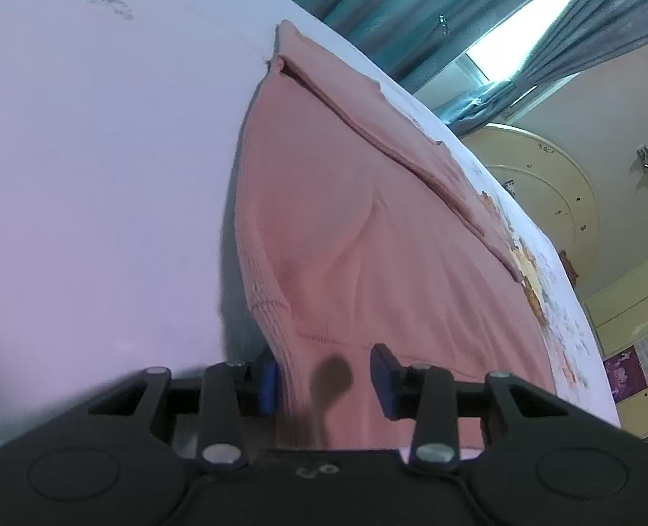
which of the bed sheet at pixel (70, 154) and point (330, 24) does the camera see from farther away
Point (330, 24) is further away.

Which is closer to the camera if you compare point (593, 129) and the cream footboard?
Point (593, 129) is closer.

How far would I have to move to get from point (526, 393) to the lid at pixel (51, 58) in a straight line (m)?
I can't see the lid here.

